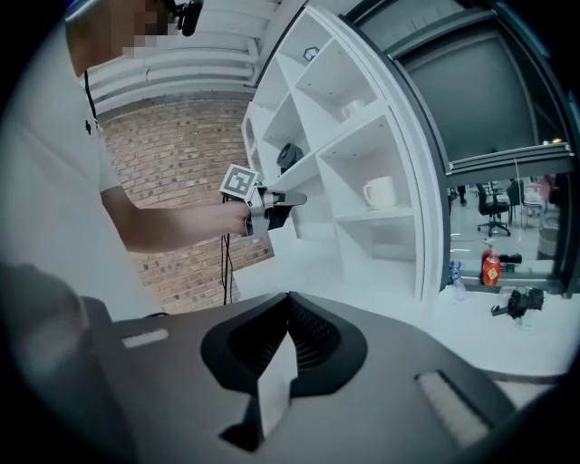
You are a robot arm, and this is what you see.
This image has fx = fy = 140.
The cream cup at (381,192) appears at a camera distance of 0.363 m.
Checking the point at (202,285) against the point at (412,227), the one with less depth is the point at (412,227).
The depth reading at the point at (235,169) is 0.258 m.
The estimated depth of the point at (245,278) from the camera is 0.805 m.
